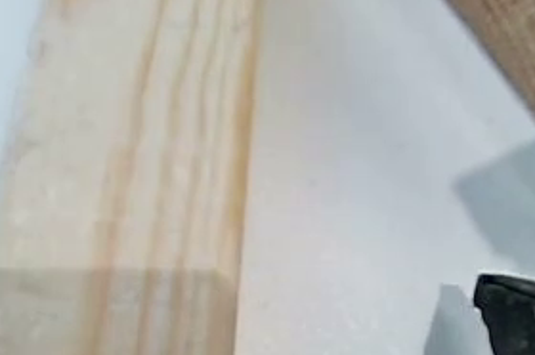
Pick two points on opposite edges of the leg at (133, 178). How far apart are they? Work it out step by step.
Actual size: about 3.3 cm
Edge pixels: (4, 158), (245, 196)
Size in the image = sqrt((245 - 4)^2 + (196 - 158)^2) = 244 px
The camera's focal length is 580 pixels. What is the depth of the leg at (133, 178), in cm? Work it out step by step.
Distance = focal length * actual size / size in the image = 580 * 3.3 / 244 = 7.8 cm
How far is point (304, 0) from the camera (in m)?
0.122
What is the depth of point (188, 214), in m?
0.074
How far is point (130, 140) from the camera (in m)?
0.078
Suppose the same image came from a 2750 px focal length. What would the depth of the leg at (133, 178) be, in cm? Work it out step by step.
Distance = focal length * actual size / size in the image = 2750 * 3.3 / 244 = 37.2 cm
